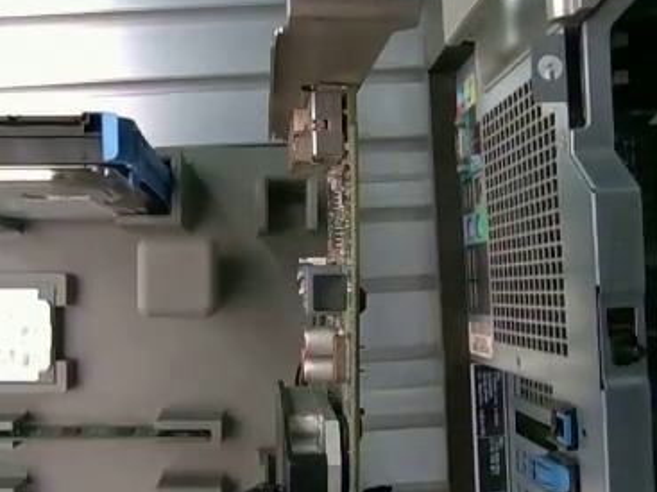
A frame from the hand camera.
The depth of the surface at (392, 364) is sixteen inches.
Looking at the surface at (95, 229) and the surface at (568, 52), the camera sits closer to the surface at (568, 52).
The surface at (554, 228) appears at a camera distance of eleven inches.
